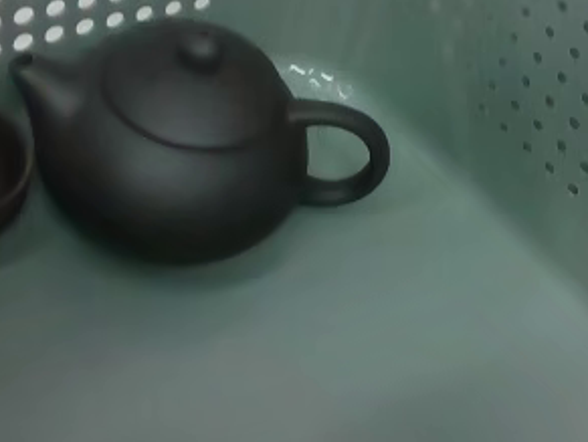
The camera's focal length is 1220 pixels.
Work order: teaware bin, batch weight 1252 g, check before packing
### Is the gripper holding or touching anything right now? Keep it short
No gripper visible in view

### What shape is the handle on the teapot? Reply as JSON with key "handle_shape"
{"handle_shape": "rounded loop"}

### Taking the spot at column 37, row 301 as the closer one, how much farther is the spot at column 393, row 107?
7.8cm

### Identify whichever of the spot at column 401, row 87 and the dark teapot near column 188, row 144 lies farther from the camera.
the spot at column 401, row 87

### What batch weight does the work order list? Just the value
1252 g

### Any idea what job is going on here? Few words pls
Possibly handling teaware in a basket

